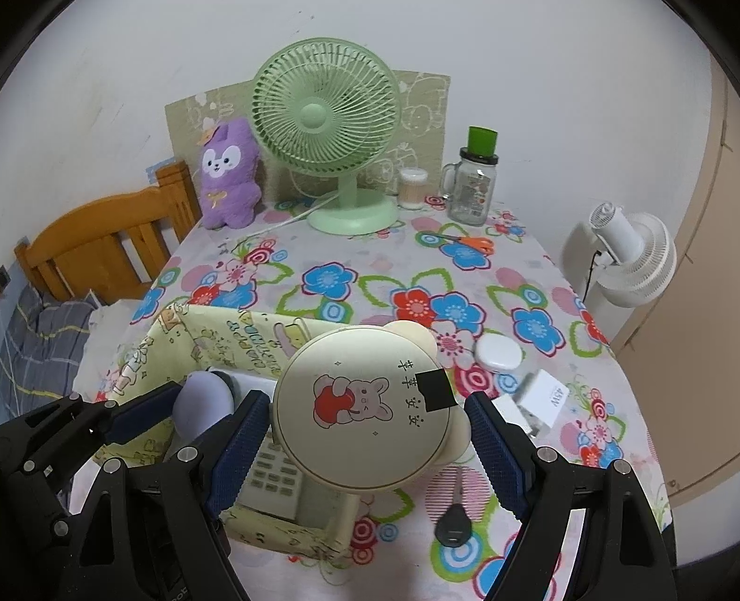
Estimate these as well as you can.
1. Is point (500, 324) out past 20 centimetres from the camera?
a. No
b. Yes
b.
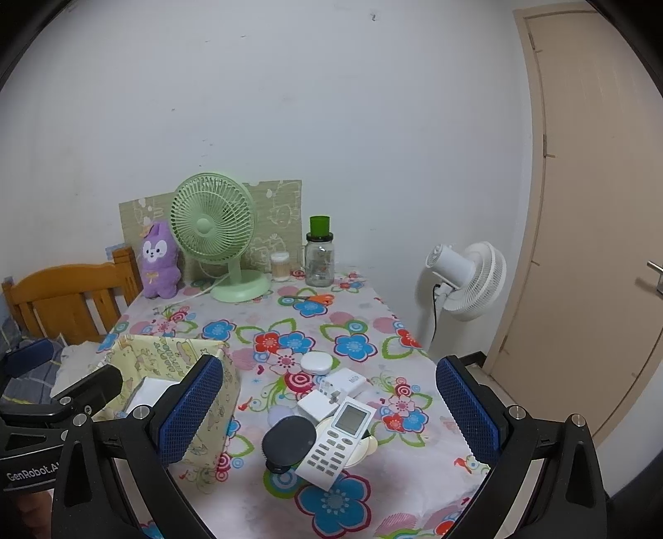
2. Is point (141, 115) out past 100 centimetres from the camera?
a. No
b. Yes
a.
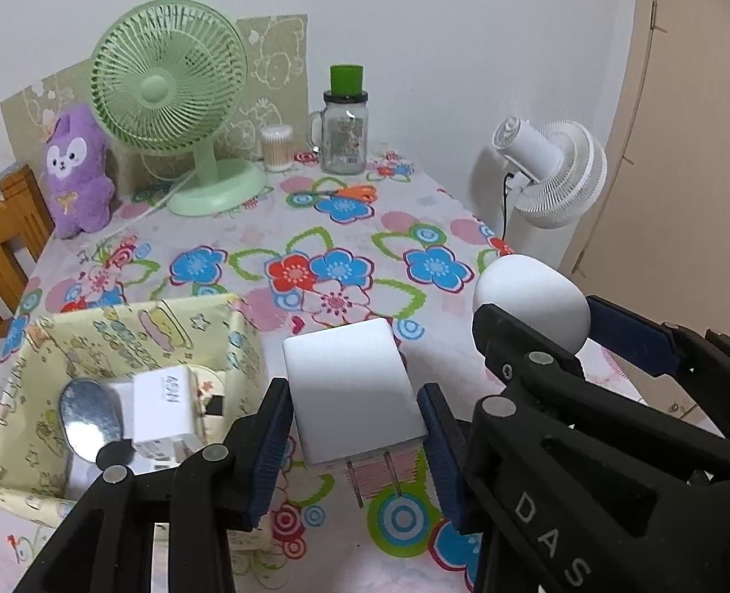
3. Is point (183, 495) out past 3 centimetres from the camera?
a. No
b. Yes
b.
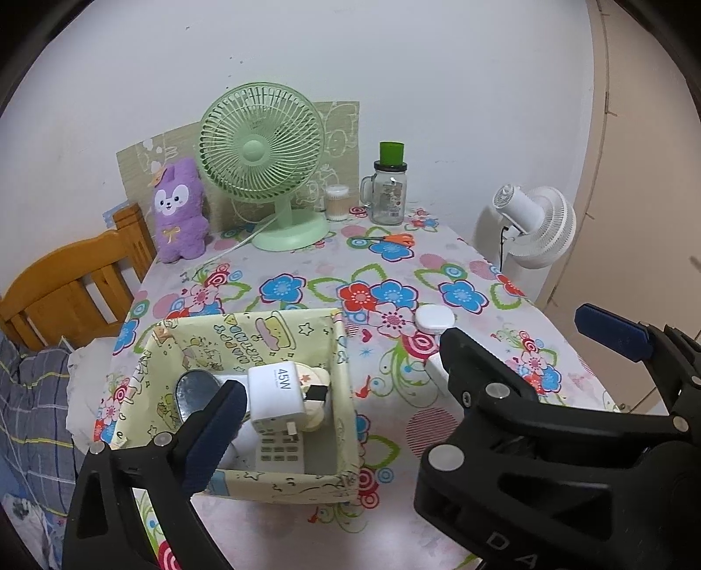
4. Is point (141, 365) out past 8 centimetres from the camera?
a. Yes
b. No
a.
